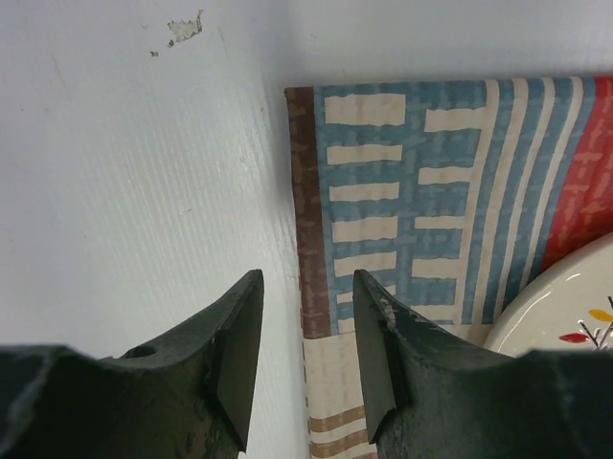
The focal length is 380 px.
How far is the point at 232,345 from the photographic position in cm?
8.6

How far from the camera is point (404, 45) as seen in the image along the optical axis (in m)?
0.147

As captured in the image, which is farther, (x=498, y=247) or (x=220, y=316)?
(x=498, y=247)

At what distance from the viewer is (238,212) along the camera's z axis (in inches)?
7.20

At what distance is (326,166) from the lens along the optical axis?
161 mm

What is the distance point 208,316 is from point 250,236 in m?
0.094

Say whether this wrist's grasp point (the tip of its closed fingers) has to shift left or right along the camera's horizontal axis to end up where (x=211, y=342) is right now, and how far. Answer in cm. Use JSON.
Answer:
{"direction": "left", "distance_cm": 1.9}

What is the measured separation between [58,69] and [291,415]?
0.229m

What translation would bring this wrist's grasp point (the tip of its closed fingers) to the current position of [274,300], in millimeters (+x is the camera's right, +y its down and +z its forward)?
(-18, 20, 55)

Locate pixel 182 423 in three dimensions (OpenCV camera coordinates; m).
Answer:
(-0.020, 0.030, 0.058)

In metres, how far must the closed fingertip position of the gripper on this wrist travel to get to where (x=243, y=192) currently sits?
0.056

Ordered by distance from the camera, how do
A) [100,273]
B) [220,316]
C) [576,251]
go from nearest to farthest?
1. [220,316]
2. [576,251]
3. [100,273]

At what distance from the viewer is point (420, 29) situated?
145 millimetres

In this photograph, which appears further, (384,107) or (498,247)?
(498,247)

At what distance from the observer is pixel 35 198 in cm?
18.6

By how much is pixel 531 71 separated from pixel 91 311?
0.253 meters

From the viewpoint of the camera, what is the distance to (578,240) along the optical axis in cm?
17.6

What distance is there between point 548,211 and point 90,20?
21.4 cm

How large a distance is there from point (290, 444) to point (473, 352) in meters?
0.228

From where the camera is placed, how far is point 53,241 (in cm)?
19.7

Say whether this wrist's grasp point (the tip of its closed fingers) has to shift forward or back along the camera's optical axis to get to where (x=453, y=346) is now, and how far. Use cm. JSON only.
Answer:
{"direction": "back", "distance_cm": 7.4}

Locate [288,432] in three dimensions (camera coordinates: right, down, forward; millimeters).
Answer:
(-16, 138, 251)

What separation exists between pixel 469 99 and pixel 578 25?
0.156 ft

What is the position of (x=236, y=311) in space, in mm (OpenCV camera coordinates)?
(-20, 22, 99)

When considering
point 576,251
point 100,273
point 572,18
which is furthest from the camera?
point 100,273

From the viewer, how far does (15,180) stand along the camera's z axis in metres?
0.183
